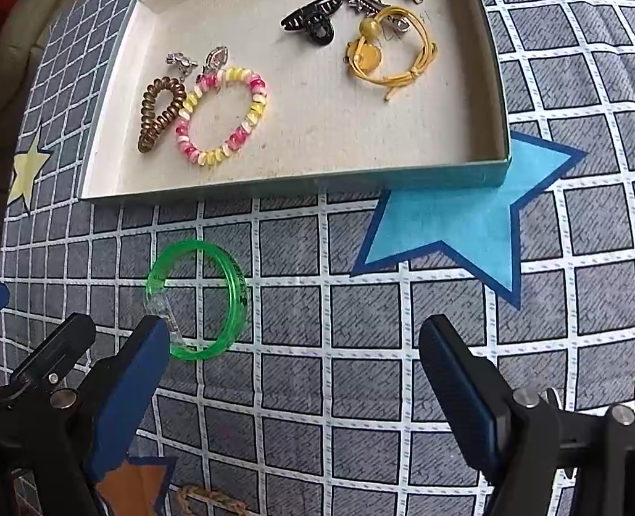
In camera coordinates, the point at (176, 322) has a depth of 24.4 centimeters.
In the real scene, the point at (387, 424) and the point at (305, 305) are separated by 8.0 centimeters, point to point.
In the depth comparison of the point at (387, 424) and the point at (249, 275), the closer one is the point at (387, 424).
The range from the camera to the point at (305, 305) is 21.0 centimeters.
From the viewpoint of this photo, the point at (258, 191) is 20.9 centimeters away.
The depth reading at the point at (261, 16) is 24.2 centimeters.
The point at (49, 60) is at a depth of 39.4 centimeters.
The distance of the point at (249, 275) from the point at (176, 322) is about 6.7 centimeters.
